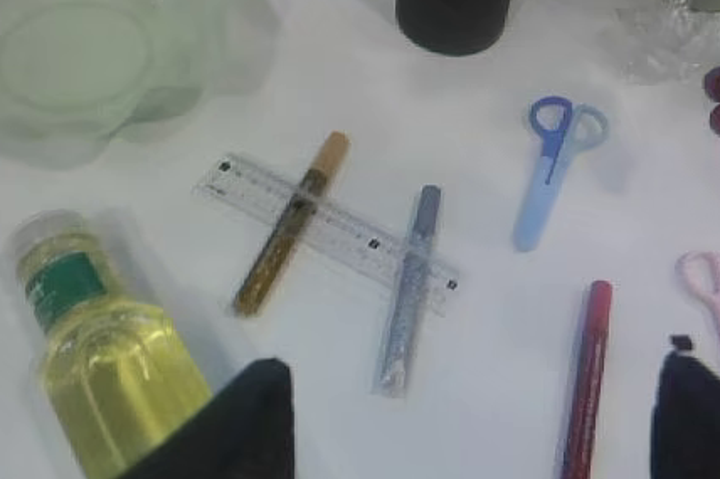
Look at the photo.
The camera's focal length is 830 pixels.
lateral correction for the red glue pen: Right
the red glue pen depth from viewpoint: 17 in
